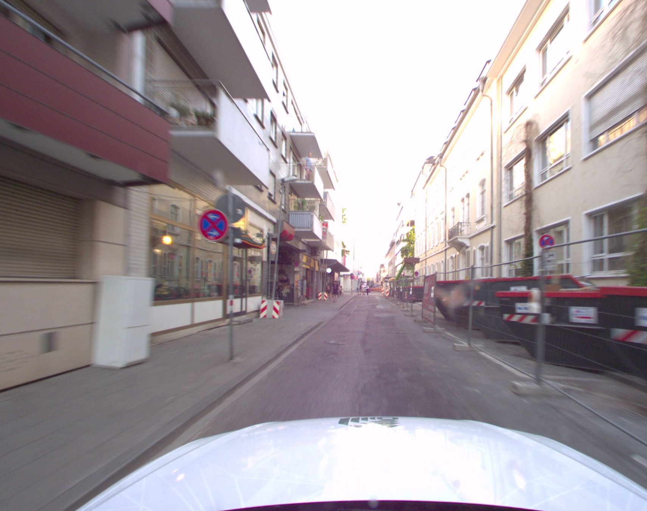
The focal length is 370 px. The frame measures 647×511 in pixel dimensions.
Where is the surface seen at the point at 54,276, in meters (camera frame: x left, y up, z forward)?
(4.06, -0.34, 6.11)

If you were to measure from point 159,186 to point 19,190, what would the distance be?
181 centimetres

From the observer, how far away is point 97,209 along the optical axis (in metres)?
6.66

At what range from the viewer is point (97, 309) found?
6521mm

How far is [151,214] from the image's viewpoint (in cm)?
835

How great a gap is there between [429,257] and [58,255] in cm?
3895

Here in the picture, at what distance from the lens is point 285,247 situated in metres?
25.8

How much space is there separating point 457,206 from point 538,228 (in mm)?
14296

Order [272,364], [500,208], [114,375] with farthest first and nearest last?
[500,208] > [272,364] > [114,375]

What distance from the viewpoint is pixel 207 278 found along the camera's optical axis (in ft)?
39.3

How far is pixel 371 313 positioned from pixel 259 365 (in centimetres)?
1445

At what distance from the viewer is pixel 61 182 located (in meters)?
5.91

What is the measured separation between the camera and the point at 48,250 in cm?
599

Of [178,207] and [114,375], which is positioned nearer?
[114,375]

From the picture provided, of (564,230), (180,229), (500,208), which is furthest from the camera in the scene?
(500,208)

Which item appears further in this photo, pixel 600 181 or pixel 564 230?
pixel 564 230

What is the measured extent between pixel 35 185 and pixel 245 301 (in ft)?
29.3

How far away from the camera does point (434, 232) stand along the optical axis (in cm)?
3881

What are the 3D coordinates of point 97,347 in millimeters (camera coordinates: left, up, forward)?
(3678, -1526, 6433)

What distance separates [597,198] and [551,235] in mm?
4973

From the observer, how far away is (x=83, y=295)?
626cm

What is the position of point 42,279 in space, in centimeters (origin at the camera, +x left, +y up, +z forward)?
(411, -37, 594)

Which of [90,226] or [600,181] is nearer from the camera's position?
[90,226]
